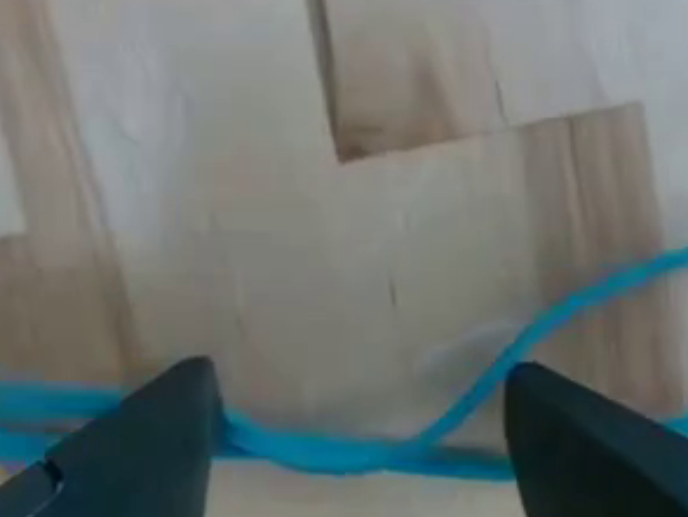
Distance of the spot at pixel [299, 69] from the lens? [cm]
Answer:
9.1cm
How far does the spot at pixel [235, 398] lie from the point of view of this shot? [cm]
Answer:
9.8cm
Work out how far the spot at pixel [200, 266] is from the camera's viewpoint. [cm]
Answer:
9.4cm
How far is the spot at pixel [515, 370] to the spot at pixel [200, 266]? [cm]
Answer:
4.3cm
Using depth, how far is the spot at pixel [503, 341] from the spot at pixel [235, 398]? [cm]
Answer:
3.5cm
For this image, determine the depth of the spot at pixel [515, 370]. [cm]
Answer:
10.2cm
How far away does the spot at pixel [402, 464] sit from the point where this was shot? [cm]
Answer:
10.1cm
